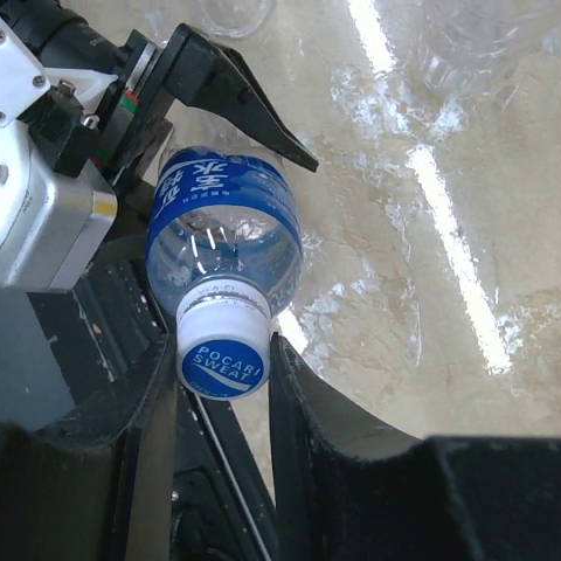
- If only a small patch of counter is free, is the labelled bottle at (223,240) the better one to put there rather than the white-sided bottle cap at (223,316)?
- No
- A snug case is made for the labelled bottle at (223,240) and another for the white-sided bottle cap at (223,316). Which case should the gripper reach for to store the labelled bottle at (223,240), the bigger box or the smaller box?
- The bigger box
